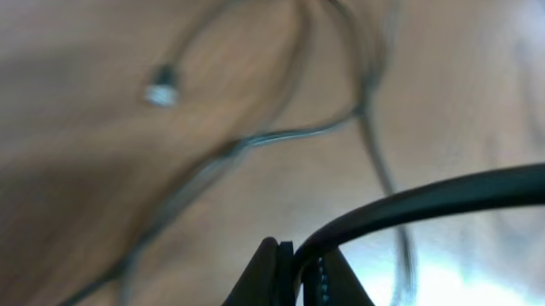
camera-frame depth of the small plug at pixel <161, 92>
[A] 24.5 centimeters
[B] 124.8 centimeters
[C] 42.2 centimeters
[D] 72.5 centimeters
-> [A]
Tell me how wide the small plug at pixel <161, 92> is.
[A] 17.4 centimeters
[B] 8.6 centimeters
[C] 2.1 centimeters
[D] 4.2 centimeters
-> [C]
